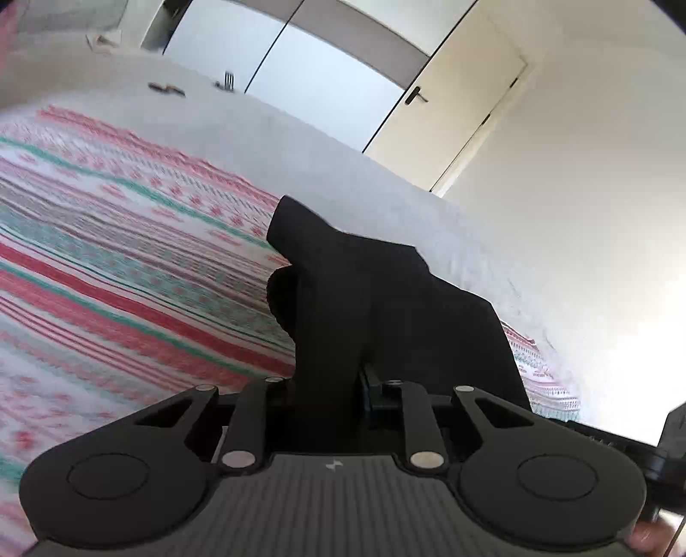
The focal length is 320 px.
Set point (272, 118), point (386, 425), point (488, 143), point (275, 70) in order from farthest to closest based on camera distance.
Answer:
point (488, 143)
point (275, 70)
point (272, 118)
point (386, 425)

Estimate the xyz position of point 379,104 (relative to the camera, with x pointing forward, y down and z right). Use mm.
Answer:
(1678, -1172, 287)

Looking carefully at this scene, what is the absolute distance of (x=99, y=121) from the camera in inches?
14.47

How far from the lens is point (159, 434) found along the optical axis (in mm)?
63

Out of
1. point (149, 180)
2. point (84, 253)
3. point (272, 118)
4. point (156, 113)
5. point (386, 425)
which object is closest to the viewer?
point (386, 425)

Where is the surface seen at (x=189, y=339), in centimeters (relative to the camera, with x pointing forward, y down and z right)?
(22.8, 3.4, -11.2)

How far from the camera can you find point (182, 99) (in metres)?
0.647

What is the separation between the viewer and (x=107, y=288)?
8.19 inches

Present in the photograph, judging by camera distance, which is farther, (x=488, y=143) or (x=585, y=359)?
(x=488, y=143)

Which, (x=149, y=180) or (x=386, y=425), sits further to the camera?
(x=149, y=180)

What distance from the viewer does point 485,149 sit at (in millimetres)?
2082

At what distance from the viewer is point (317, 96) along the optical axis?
5.322 ft

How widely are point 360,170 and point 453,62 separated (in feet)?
5.376

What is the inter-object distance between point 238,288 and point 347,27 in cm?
185.9

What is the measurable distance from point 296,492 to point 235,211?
0.408 m

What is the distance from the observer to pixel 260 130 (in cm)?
77.0

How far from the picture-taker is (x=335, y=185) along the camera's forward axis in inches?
29.43

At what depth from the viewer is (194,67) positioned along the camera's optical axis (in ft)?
4.605

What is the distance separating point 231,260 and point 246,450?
0.950 ft

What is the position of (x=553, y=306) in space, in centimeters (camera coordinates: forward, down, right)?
(129.6, 5.7, 109.1)

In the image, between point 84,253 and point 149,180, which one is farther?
point 149,180

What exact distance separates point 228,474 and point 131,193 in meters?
0.369

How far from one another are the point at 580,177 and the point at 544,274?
0.632 m
